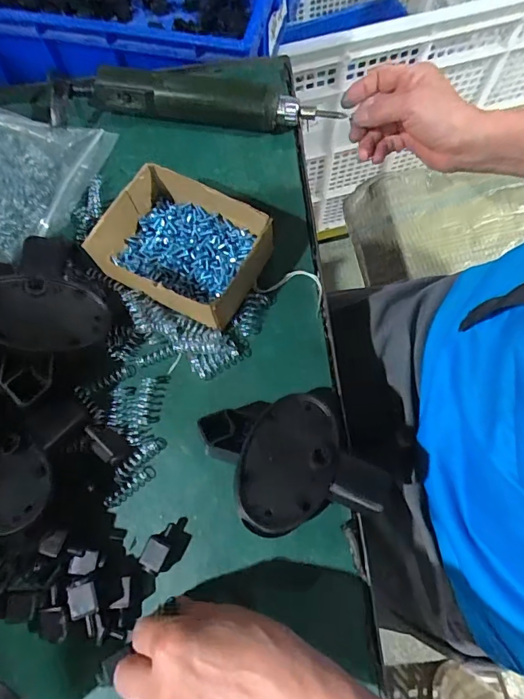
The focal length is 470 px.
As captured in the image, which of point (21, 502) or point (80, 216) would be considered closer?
point (21, 502)

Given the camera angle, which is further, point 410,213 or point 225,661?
point 410,213

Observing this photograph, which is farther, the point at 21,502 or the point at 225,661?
the point at 21,502

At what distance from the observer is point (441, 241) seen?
591 mm

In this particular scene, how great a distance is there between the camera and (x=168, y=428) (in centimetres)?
37.5

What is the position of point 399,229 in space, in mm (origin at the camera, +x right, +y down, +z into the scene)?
(177, -154, 598)

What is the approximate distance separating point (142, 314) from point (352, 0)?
3.557 feet

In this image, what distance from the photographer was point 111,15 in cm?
59.5

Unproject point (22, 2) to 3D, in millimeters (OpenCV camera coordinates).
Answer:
(-311, -449, 603)

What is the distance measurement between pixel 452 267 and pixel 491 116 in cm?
22.2

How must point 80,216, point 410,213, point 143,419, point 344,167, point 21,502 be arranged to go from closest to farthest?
point 21,502 → point 143,419 → point 80,216 → point 410,213 → point 344,167

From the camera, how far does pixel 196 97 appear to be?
1.407ft

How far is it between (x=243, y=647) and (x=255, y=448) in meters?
0.121

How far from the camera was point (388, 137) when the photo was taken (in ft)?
1.473

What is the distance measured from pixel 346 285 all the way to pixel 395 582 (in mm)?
910

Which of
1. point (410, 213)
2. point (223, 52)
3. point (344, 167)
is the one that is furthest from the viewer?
point (344, 167)

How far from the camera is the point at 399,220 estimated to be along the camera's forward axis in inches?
23.69

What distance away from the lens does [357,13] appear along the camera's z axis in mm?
1097

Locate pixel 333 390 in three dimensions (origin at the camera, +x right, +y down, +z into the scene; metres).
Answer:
(0.059, 0.034, 0.382)

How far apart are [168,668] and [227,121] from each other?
436 mm

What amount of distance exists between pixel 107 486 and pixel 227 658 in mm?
155

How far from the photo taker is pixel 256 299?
1.301ft

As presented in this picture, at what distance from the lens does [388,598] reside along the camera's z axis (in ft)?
1.302
